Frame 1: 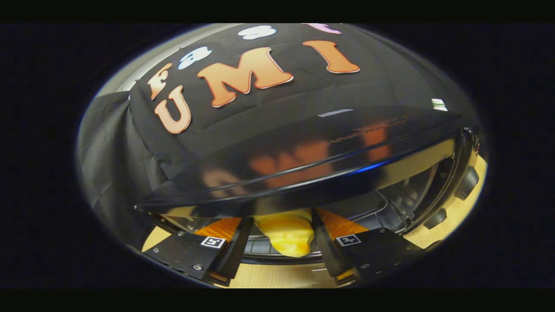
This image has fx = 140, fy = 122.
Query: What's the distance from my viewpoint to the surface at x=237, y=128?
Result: I'd estimate 0.608 m.
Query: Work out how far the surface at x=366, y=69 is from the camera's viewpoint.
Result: Roughly 0.400 m.
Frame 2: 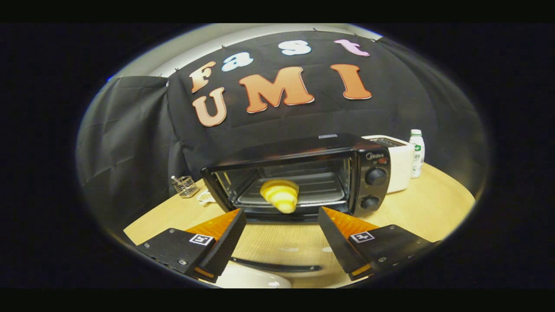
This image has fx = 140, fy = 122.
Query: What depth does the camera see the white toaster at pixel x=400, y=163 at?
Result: Maybe 0.252 m.
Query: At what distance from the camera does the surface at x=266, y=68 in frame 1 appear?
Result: Somewhere near 0.451 m.
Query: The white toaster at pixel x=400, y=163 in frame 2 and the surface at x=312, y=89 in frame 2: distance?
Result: Roughly 0.576 m in a straight line.
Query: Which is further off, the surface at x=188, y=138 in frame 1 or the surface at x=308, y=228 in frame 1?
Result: The farther one is the surface at x=188, y=138 in frame 1.
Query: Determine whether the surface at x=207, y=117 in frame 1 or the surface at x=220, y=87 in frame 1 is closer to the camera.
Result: I'd say the surface at x=220, y=87 in frame 1.
